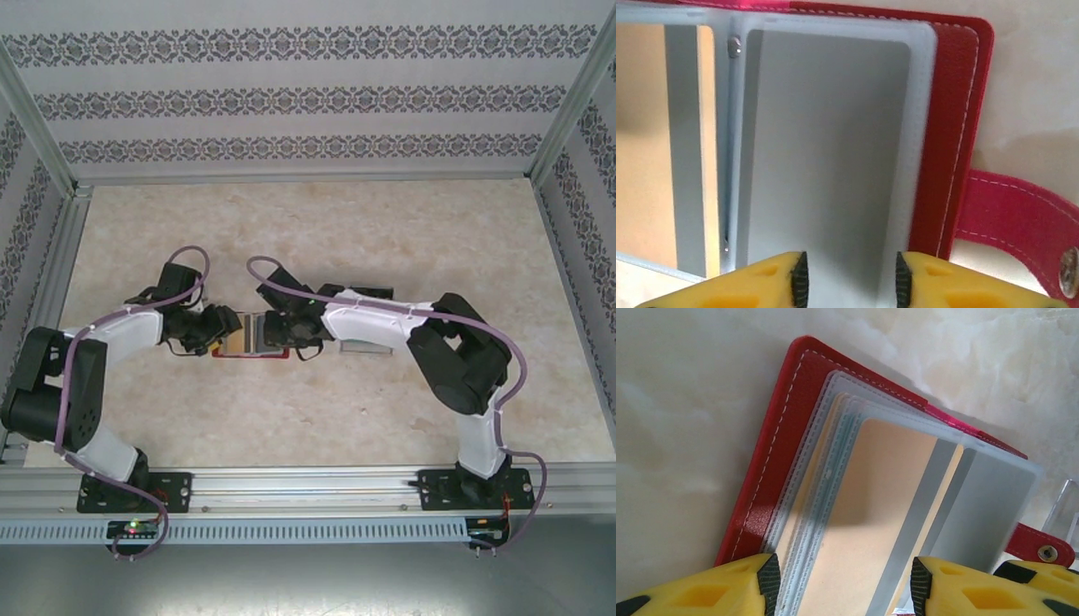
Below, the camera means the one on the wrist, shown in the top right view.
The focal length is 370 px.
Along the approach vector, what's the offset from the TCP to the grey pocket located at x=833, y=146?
Approximately 0.9 in

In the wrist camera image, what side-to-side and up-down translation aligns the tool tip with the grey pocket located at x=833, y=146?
Left: 0.2 in; up: 0.9 in

